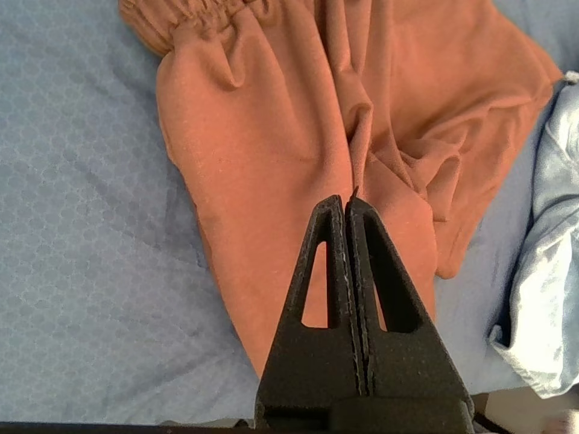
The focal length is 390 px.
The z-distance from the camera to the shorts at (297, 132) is 245 millimetres.
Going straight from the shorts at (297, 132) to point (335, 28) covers 76 millimetres.
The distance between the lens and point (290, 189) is 240 millimetres.
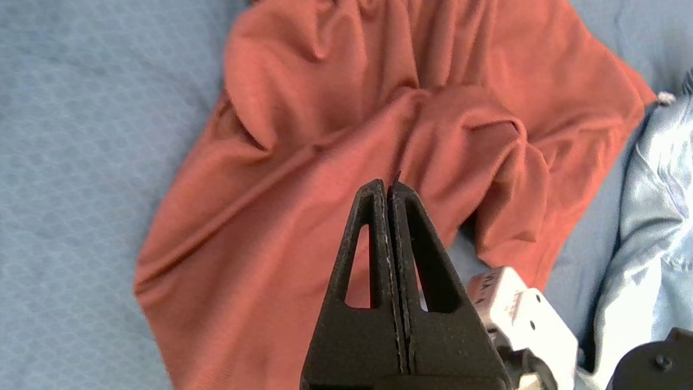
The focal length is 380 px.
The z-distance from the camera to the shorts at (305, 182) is 224 millimetres.
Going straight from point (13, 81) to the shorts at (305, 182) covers 148 millimetres.
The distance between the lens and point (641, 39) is 442 millimetres.
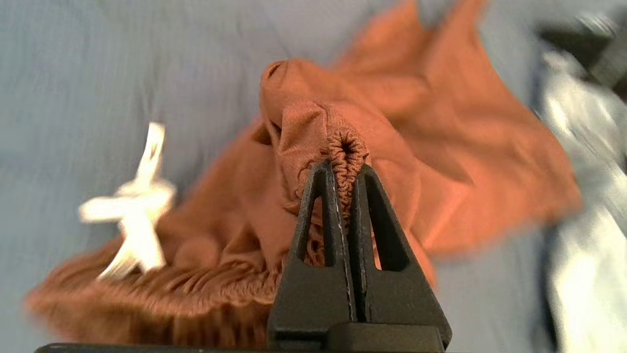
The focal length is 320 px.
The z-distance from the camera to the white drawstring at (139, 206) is 223 millimetres.
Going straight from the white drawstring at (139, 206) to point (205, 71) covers 130 millimetres.
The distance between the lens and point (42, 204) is 230 millimetres.
